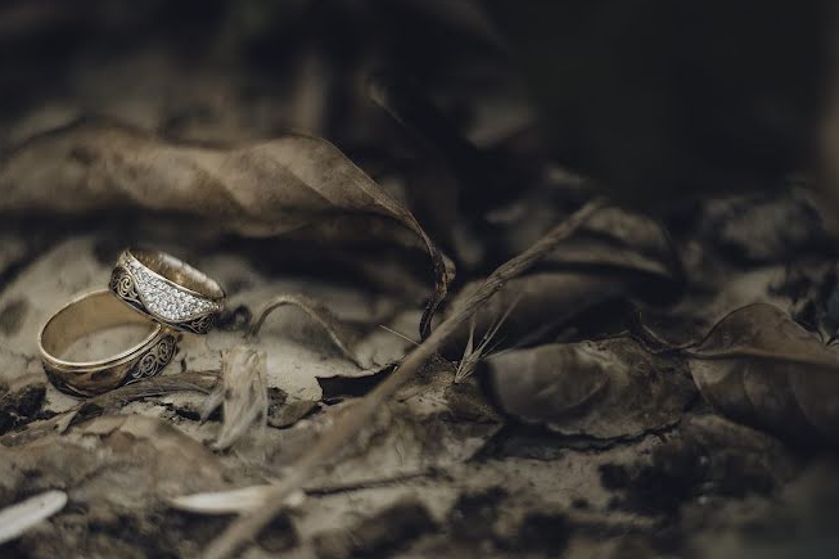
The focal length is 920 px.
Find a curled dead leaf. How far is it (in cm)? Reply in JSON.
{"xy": [197, 186], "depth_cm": 14.3}
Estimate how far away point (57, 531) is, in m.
0.118
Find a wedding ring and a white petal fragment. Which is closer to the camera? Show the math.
Wedding ring: at (109, 366), depth ≈ 14.6 cm
White petal fragment: at (230, 500), depth ≈ 11.6 cm
Depths: 11.6 < 14.6
Closer: white petal fragment
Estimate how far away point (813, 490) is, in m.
0.112
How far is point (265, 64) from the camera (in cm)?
15.4
